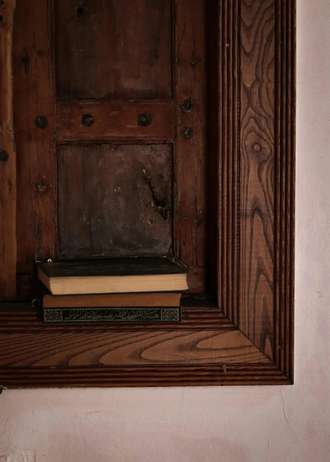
- the book with green cover at (113, 314) real-world length: 0.23 metres
- the wooden door panel at (113, 199) width (real): 0.22 metres
- distance the book with green cover at (113, 314) to the stack of books at (113, 290): 0.06 metres
- the stack of books at (113, 290) long side: 0.24 metres
